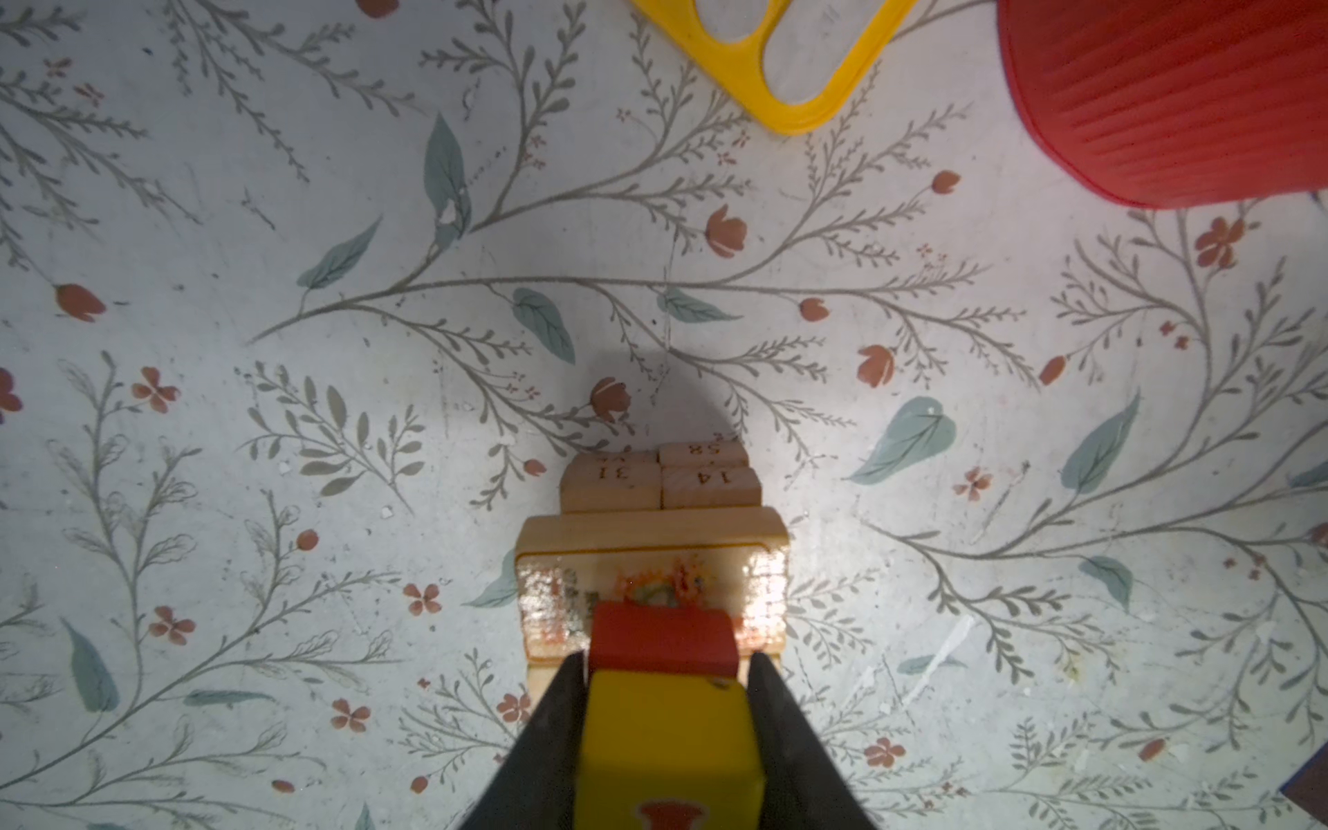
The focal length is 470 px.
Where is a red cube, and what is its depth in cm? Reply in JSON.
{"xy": [662, 637], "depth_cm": 9.5}
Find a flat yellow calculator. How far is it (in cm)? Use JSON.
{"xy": [777, 57], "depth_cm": 10.6}
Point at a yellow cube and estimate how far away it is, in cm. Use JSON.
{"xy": [668, 748], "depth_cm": 7.5}
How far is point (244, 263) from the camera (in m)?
0.124
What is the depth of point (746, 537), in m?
0.101
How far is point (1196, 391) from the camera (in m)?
0.139
